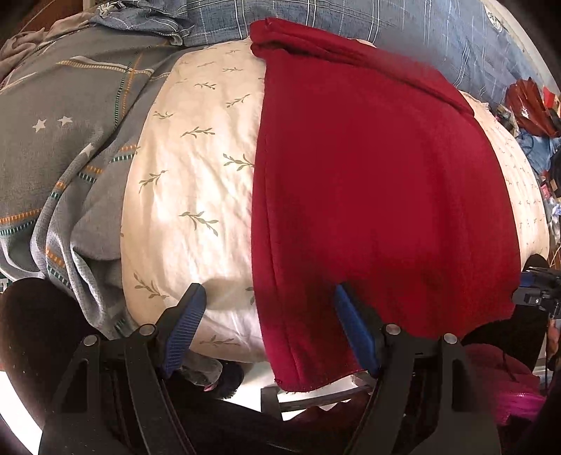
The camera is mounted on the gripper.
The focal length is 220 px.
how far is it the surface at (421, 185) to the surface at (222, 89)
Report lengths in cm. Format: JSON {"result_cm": 19.3}
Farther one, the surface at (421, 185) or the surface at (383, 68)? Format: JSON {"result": "surface at (383, 68)"}
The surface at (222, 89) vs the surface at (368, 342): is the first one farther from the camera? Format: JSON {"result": true}
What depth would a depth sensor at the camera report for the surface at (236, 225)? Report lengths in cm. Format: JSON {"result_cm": 12.4}
